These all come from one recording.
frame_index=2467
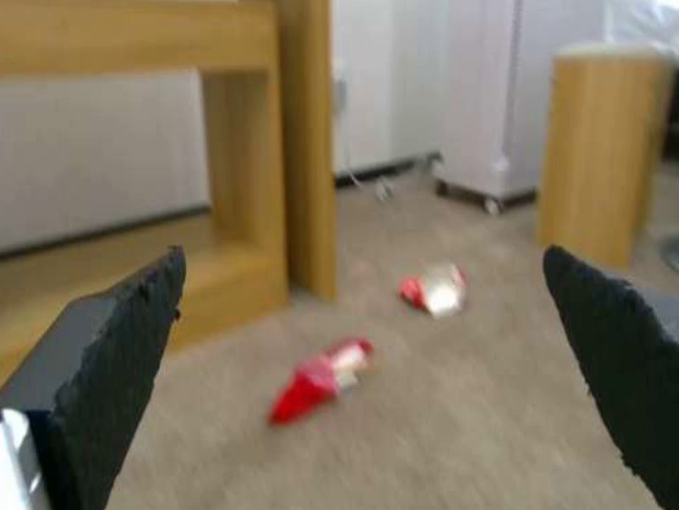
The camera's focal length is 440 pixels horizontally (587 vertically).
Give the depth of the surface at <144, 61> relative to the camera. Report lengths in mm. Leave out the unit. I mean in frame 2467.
751

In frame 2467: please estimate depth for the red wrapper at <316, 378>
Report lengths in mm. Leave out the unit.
737

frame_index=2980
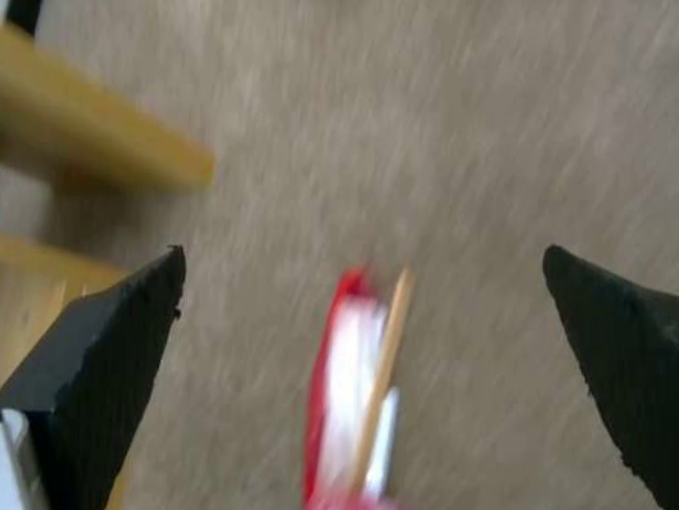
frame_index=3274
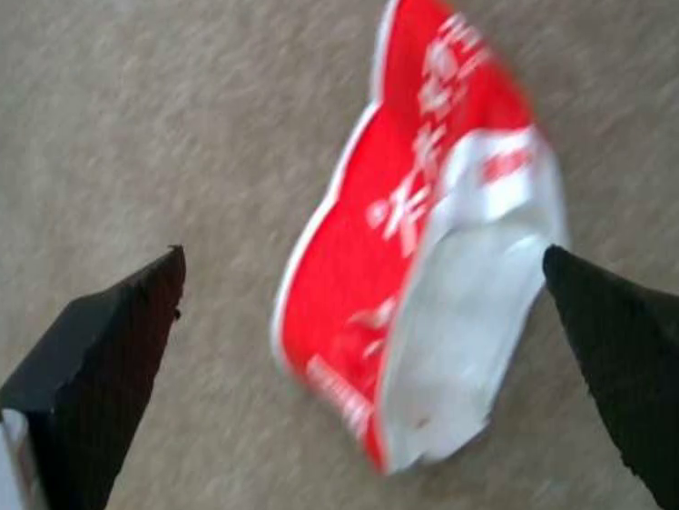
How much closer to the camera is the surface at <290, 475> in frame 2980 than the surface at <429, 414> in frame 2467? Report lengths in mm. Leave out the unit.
402

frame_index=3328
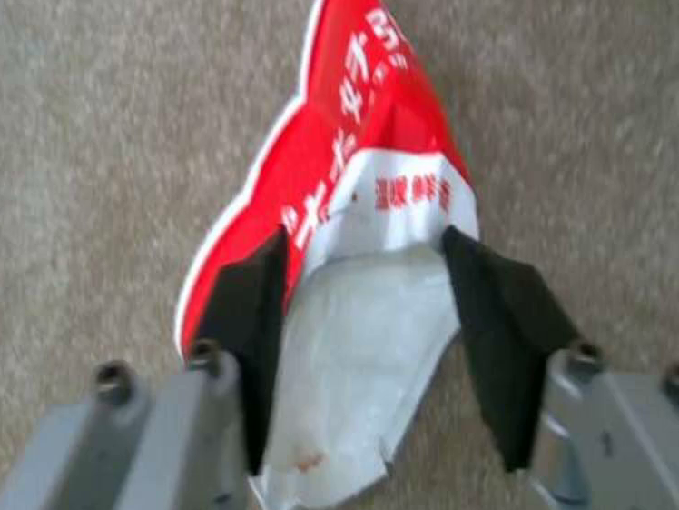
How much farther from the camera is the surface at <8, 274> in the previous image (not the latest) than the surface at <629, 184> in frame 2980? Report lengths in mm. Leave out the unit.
217

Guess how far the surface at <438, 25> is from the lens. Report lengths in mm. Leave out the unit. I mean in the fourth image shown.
193

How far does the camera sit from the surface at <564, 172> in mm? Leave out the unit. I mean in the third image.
199

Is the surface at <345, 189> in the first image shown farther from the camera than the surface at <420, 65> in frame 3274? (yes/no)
Yes

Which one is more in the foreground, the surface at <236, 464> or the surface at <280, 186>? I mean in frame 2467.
surface at <236, 464>

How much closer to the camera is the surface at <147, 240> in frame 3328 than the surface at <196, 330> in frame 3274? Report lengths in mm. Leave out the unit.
49

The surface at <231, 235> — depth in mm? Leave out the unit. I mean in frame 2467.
1122

